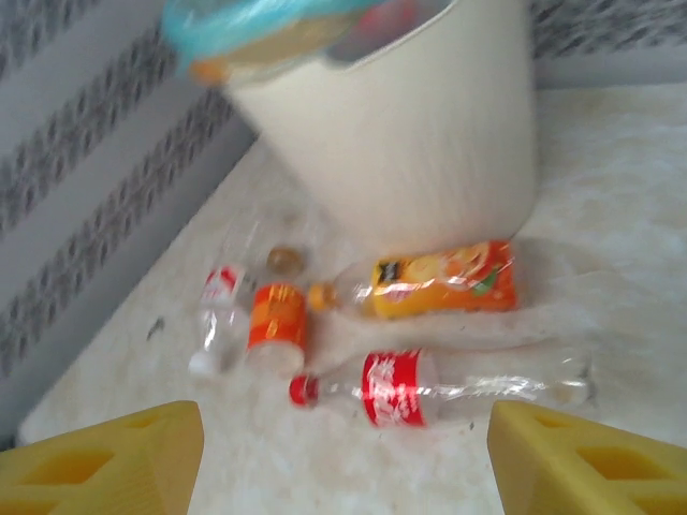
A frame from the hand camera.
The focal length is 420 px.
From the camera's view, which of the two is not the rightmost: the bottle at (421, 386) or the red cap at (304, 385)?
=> The red cap
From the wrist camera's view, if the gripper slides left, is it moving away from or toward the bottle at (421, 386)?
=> Away from
